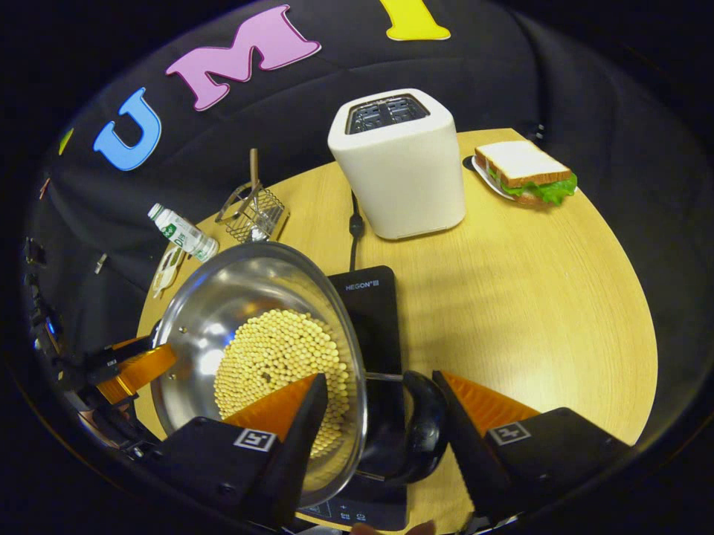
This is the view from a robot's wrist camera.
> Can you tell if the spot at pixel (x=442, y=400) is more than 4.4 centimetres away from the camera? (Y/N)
Y
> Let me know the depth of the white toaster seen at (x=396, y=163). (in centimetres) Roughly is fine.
Measured from the camera, the white toaster seen at (x=396, y=163) is 20 centimetres away.
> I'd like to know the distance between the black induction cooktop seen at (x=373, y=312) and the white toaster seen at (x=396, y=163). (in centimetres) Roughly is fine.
The direct distance between the black induction cooktop seen at (x=373, y=312) and the white toaster seen at (x=396, y=163) works out to 16 centimetres.
